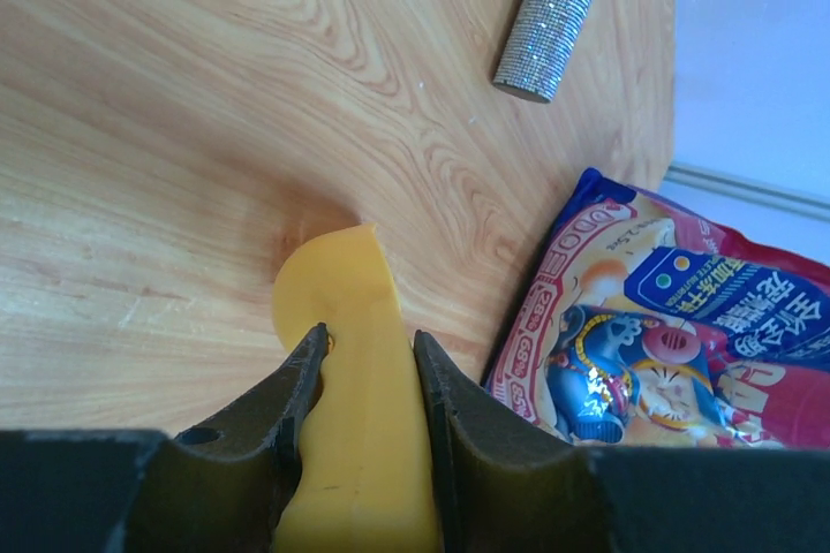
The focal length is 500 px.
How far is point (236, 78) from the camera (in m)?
0.18
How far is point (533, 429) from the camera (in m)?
0.08
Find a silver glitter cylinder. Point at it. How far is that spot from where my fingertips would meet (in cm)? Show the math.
Where the fingertips would meet: pixel (370, 339), depth ≈ 14.9 cm
Silver glitter cylinder: pixel (548, 23), depth ≈ 28.8 cm
Forward = object depth − fingertip depth = 28.8 − 14.9 = 13.9 cm
Right of the fingertips ≈ 10.2 cm
Down from the fingertips ≈ -16.8 cm
Total distance = √(forward² + right² + down²) = √(13.9² + 10.2² + (-16.8)²) = 24.1 cm
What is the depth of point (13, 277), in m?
0.15
